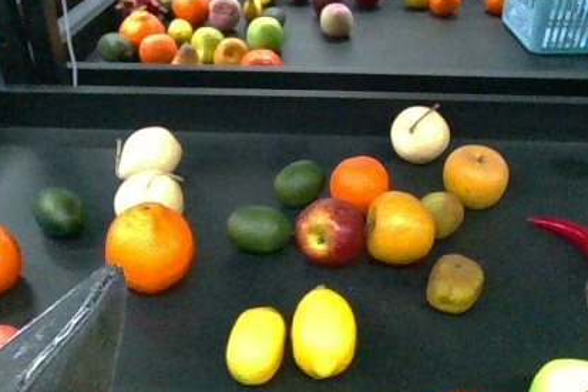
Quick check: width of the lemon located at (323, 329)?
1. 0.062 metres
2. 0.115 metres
1
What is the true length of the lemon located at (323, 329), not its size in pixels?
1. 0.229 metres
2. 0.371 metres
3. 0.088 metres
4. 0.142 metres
3
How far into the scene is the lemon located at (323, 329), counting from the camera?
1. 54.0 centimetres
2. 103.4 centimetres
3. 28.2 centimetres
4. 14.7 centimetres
1
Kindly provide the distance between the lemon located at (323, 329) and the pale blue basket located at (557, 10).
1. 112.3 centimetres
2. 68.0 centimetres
1
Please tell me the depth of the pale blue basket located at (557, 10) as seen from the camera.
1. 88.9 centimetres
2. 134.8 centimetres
2
